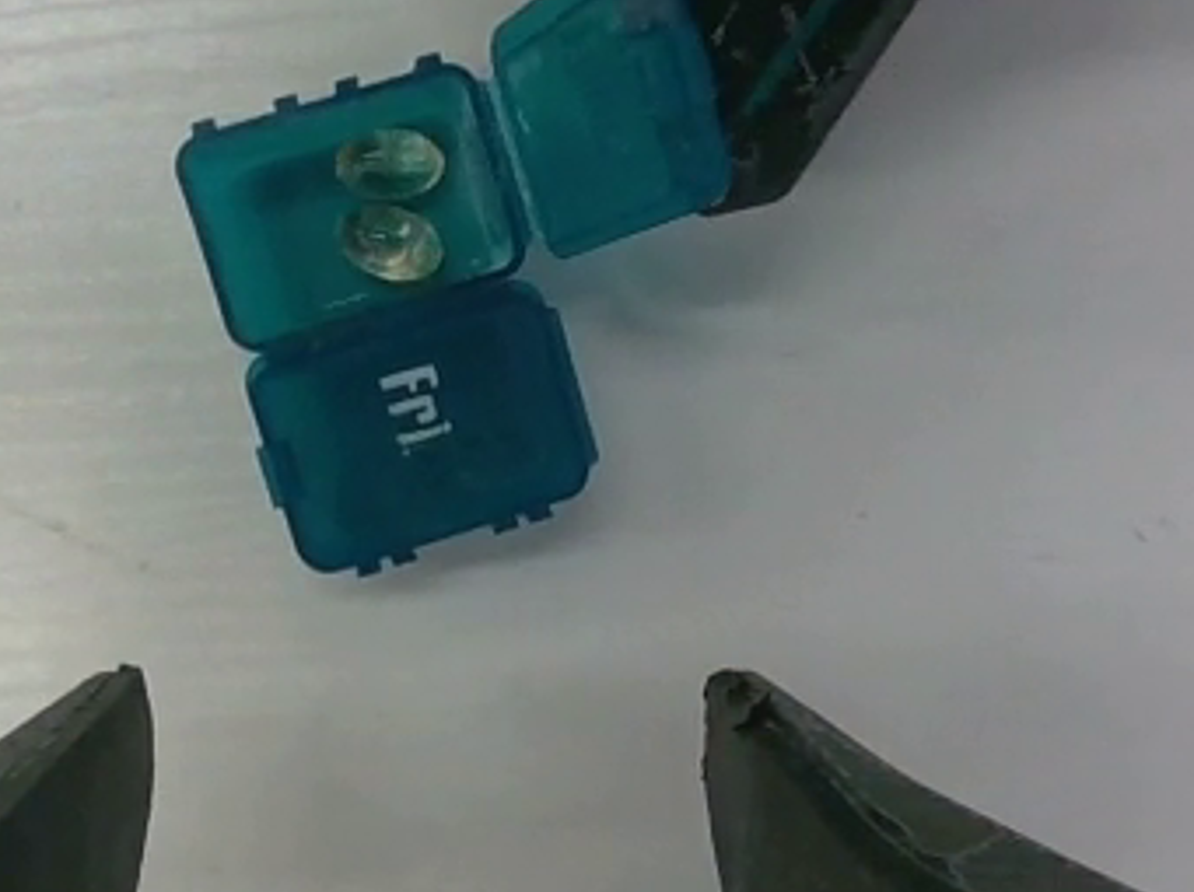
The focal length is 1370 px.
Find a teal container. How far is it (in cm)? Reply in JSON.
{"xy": [271, 236], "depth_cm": 16.2}
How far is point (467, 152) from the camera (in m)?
0.164
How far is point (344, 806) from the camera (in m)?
0.197
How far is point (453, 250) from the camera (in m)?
0.166
